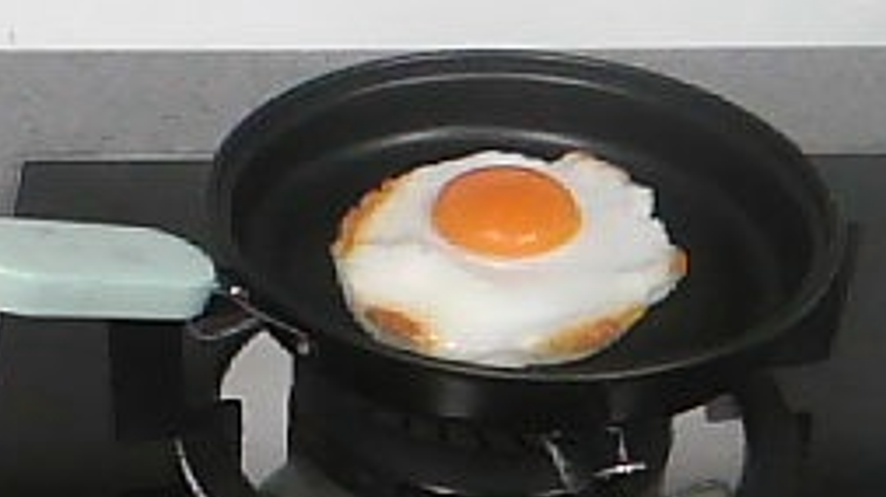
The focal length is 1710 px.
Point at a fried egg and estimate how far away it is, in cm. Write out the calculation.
Position in the image: (495, 257)
Edges: (334, 259), (684, 259)
Size in pixels = 684 − 334 = 350 px
Real size ≈ 9.3 cm
Distance = focal length × real size / size in pixels = 1710 × 9.3 / 350 = 45.4 cm
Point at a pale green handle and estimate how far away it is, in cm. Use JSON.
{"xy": [50, 271], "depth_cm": 37.4}
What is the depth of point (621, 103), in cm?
50.1
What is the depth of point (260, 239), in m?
0.460
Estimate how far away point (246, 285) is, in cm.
41.9
